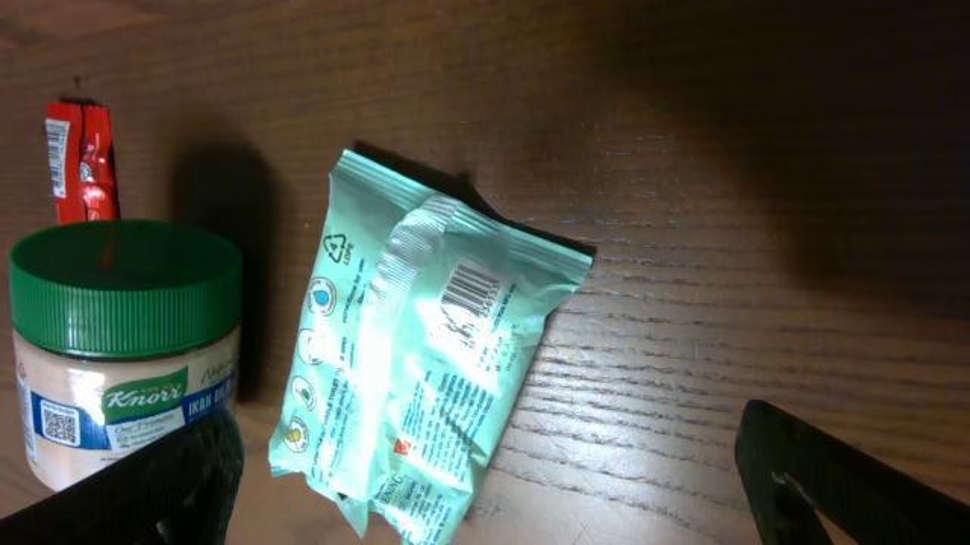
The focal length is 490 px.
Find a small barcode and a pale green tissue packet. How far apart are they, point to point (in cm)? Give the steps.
Small barcode: at (58, 417), depth ≈ 15.3 cm
Pale green tissue packet: at (440, 285), depth ≈ 14.1 cm
Gap in the image plane ≈ 12.9 cm
Depth gap = 15.3 − 14.1 = 1.2 cm
Distance = √(gap in the image plane² + depth gap²) = √(12.9² + 1.2²) = 13.0 cm
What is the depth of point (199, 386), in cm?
16.9
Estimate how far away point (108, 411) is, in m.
0.154
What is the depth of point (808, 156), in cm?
11.5
